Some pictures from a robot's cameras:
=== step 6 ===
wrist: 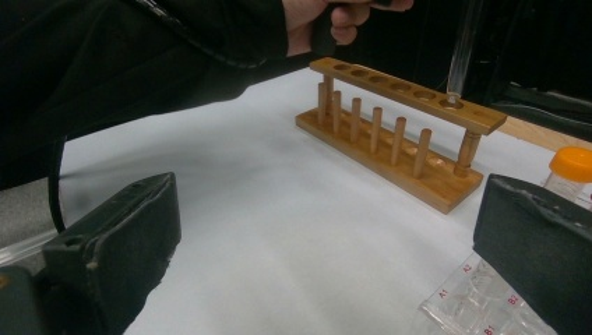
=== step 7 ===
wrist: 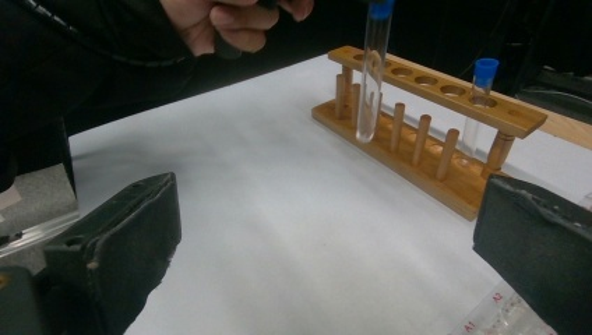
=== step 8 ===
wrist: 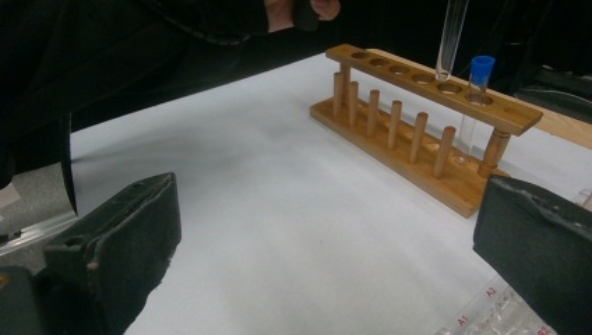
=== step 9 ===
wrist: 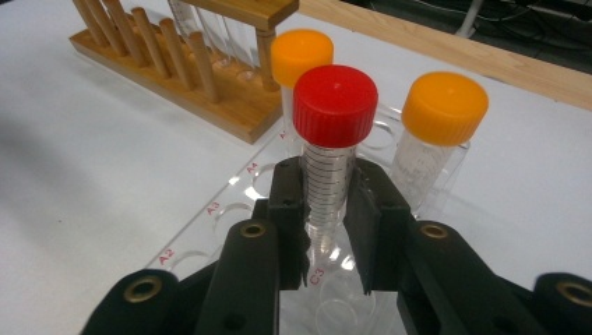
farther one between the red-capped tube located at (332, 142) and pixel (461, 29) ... Pixel (461, 29)
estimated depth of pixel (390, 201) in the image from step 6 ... 0.31 m
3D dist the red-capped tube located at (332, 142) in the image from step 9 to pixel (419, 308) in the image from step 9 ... 0.04 m
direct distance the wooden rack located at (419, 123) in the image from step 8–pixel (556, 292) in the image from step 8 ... 0.24 m
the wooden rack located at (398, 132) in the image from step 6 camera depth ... 0.31 m
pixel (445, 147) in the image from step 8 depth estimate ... 0.27 m
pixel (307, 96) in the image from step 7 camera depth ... 0.48 m
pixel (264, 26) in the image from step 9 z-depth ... 0.19 m
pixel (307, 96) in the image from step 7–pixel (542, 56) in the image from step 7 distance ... 1.72 m
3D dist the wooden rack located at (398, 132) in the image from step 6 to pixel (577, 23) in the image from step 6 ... 2.00 m
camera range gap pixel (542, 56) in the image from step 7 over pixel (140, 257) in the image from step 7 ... 1.48 m
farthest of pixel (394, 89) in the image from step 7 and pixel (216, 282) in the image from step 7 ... Pixel (394, 89) in the image from step 7
